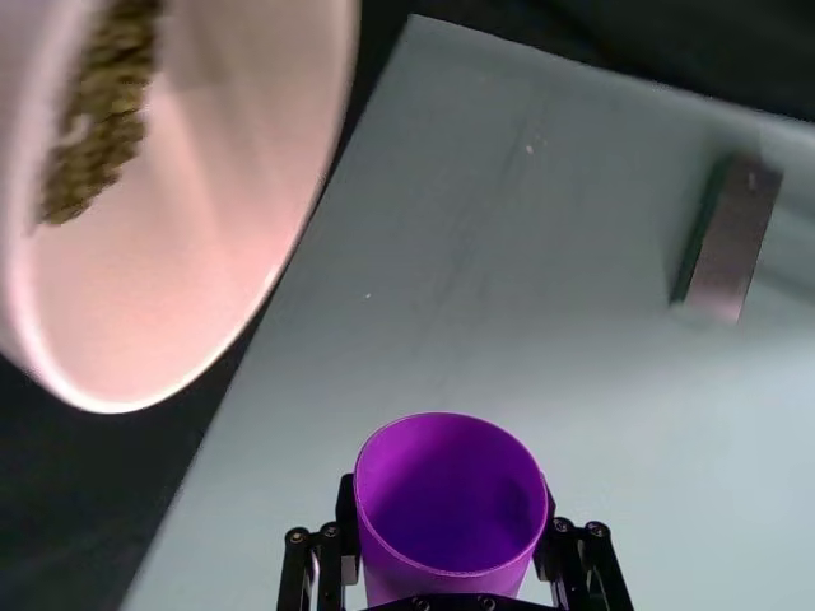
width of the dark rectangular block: 4 inches
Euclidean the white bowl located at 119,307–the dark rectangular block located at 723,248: 34 inches
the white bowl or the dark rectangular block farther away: The dark rectangular block
